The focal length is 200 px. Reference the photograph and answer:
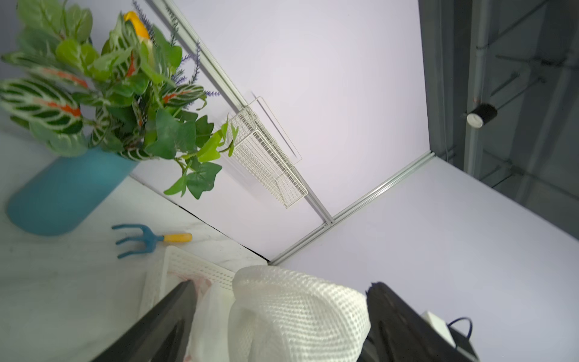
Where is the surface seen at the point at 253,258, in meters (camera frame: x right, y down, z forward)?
(-0.142, 0.345, 0.929)

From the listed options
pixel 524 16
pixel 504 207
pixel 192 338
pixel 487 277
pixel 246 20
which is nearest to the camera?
pixel 192 338

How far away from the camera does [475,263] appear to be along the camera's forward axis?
0.66m

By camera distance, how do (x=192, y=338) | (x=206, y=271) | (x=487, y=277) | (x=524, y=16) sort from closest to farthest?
1. (x=192, y=338)
2. (x=206, y=271)
3. (x=487, y=277)
4. (x=524, y=16)

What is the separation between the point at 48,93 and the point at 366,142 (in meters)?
0.81

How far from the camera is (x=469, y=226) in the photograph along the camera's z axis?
71.5 cm

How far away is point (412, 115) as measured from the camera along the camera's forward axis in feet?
2.56

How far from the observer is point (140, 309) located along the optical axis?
413 mm

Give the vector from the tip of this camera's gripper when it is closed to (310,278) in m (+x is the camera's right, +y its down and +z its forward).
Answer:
(0.022, 0.029, 0.078)

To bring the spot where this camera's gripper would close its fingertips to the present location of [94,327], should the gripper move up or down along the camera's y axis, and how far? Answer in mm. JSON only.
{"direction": "down", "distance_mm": 186}

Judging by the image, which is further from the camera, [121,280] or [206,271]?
[206,271]

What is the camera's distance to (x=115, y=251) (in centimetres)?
44.0

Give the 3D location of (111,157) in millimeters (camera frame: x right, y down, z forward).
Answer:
(-269, -31, 315)

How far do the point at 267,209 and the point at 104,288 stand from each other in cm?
53.5

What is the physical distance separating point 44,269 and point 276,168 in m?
0.56

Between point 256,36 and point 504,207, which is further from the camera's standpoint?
point 504,207

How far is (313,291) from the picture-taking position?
16.5cm

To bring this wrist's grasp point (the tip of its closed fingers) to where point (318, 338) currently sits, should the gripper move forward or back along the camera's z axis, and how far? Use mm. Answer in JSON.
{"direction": "forward", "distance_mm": 63}

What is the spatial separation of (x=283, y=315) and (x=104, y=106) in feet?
0.89

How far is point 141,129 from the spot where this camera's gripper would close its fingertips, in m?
0.27

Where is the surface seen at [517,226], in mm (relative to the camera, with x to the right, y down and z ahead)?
(740, 143, 646)

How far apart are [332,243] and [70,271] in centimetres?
87.1

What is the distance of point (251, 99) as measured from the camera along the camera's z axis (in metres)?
0.57

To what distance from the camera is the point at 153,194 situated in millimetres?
622

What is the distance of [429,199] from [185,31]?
3.191 feet

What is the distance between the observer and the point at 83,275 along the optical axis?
36.9 cm

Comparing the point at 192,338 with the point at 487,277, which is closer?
the point at 192,338
